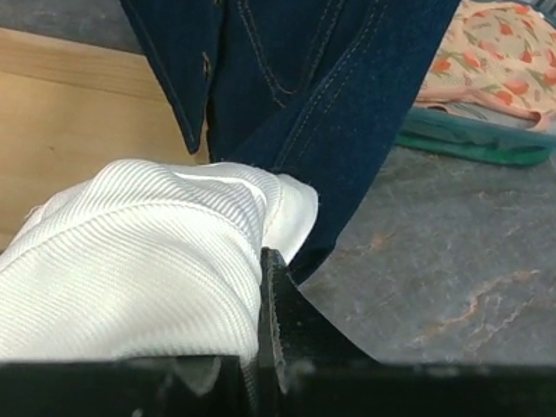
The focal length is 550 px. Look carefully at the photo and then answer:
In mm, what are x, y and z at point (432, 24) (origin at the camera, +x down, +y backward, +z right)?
(-62, -184, 52)

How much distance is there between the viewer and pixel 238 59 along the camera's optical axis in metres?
0.353

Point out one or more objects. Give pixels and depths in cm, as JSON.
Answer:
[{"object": "skirt", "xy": [122, 270], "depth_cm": 10.4}]

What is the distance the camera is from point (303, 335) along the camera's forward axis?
0.294 ft

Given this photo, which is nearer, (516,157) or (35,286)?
(35,286)

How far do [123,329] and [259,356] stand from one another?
1.12 inches

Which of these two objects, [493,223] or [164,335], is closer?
[164,335]

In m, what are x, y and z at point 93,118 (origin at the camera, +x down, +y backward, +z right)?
(-0.093, -0.551, -0.190)

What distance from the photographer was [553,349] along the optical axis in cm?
55.8

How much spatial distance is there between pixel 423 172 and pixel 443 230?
0.248ft

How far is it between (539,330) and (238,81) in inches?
16.33

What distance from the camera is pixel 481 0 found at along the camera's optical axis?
2.295 feet

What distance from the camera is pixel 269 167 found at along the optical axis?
0.257m

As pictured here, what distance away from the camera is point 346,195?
284 mm

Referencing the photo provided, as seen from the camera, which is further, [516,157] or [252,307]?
[516,157]

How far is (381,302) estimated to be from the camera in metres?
0.534

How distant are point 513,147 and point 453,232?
130mm

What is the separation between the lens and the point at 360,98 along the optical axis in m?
0.205
